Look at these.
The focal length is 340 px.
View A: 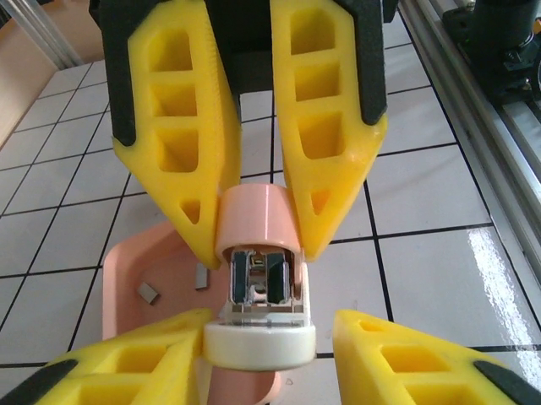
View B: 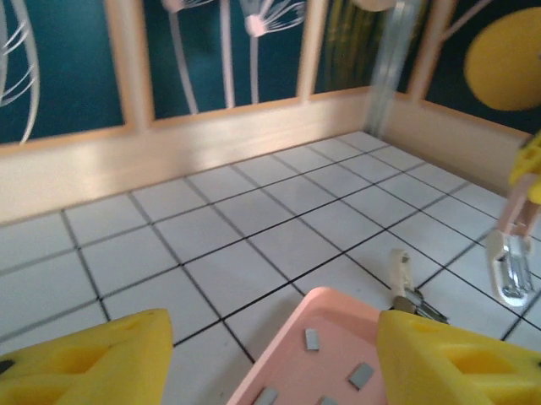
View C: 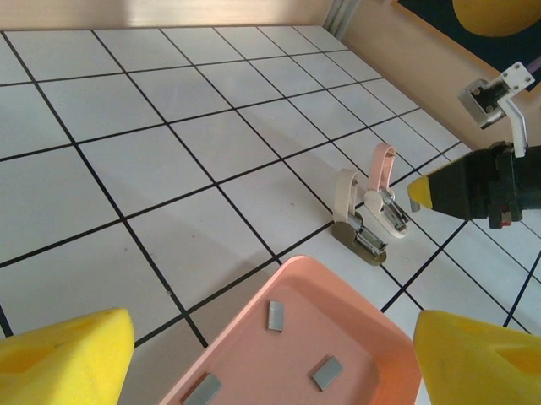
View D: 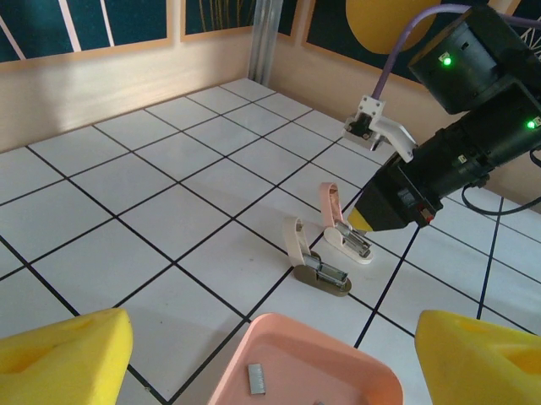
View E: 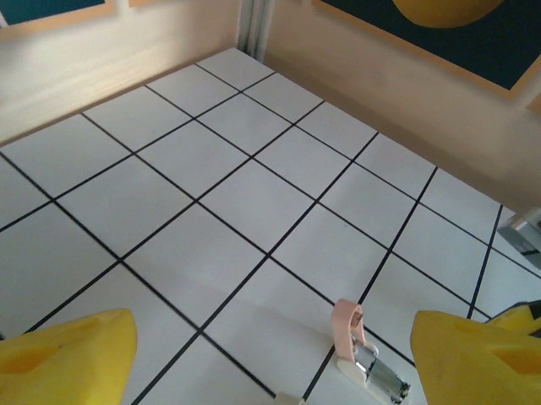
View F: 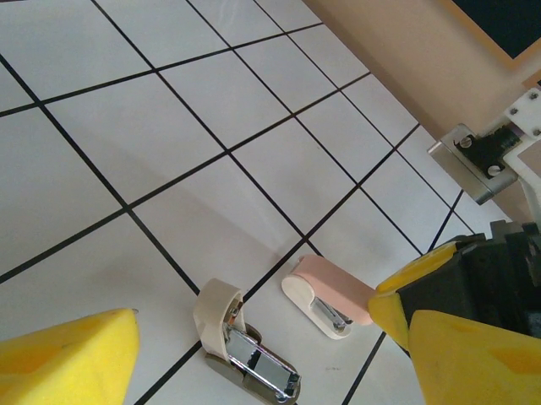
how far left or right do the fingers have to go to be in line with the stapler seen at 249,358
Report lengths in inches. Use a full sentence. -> Lining my fingers up with the stapler seen at 249,358 takes a sideways move of 0.5 in to the left.
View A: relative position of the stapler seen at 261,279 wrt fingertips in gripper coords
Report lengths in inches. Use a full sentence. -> Expressed in the hand's own frame, the displacement to the stapler seen at 261,279 is 0.1 in to the left, 0.9 in up and 0.3 in back.
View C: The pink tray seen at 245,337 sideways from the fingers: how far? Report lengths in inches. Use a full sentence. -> To line the gripper up with the pink tray seen at 245,337, it needs to move 0.8 in to the left.
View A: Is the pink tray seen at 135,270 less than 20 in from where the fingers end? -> yes
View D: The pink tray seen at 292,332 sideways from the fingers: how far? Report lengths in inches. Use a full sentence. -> Centering the tool tip on the pink tray seen at 292,332 calls for a sideways translation of 0.7 in to the right.
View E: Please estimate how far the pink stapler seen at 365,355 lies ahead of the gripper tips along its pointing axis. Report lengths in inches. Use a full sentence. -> Counting only the direction the gripper points, the pink stapler seen at 365,355 is ahead of the jaw tips by 4.8 in.
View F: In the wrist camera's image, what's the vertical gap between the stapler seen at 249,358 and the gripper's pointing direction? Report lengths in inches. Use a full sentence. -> To bring the jaws onto the stapler seen at 249,358 vertically in the wrist view, the gripper should travel 3.8 in down.
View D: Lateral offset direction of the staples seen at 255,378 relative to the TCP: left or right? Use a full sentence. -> The side of the gripper that the staples seen at 255,378 is on is the left.
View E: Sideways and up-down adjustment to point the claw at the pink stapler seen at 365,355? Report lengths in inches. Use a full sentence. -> To face the pink stapler seen at 365,355 head-on, the hand should translate 3.0 in to the right and 6.3 in down.
